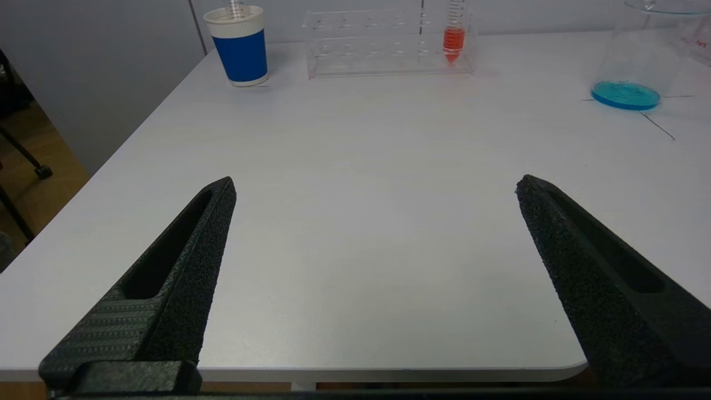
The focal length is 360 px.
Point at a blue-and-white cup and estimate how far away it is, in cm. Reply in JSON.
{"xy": [240, 44], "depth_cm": 48.2}
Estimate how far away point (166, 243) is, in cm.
8.9
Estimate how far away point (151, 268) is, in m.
0.083
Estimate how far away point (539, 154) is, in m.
0.363
